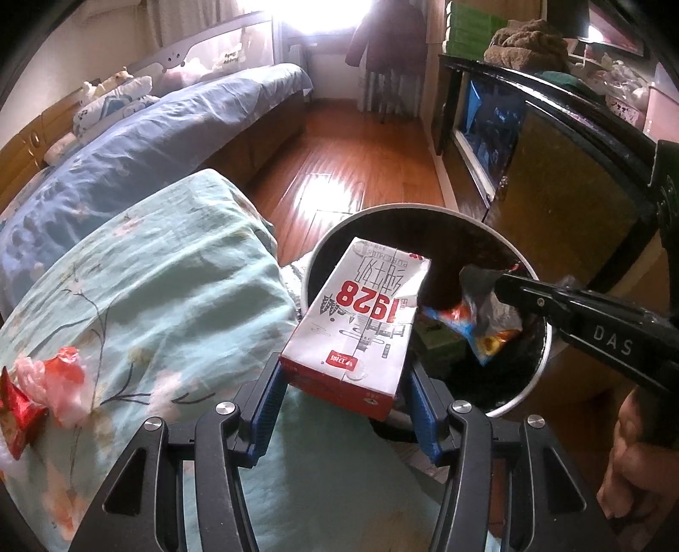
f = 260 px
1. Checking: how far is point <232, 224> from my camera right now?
Its depth is about 7.7 in.
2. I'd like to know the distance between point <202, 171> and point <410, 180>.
Looks like 42.6 in.
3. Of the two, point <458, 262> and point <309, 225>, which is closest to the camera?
The closer one is point <458, 262>.
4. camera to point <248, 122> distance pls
Estimated at 32.0 in.
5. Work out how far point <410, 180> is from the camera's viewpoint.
Point <410, 180> sits about 45.0 in away.
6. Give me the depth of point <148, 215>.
That's 8.5 in.
